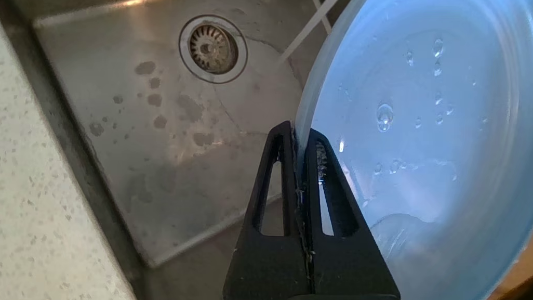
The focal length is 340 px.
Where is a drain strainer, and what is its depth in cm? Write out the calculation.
Position in the image: (212, 45)
Endpoints: (213, 15), (213, 82)
Span in pixels = 82 - 15 = 67 px
Physical span: about 11.5 cm
Depth = focal length * physical span / span in pixels = 340 * 11.5 / 67 = 58.4 cm
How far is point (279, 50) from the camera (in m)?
0.608
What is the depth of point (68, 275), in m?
0.255
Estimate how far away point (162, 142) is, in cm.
50.9
